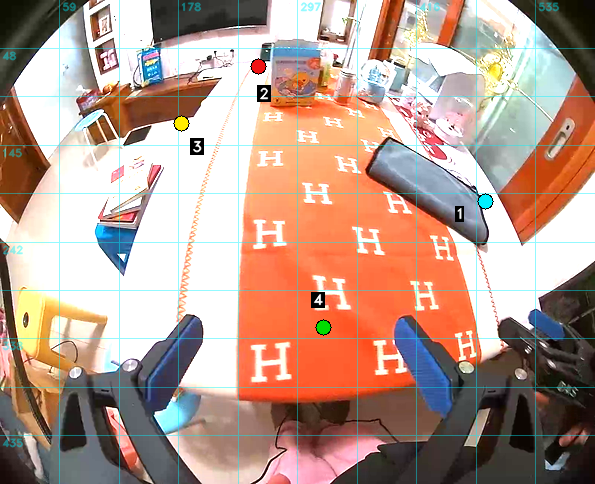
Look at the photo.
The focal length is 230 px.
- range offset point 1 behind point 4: 7.0 inches
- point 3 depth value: 66.5 inches
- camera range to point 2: 28.6 inches
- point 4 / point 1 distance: 21.8 inches
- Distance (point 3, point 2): 54.5 inches
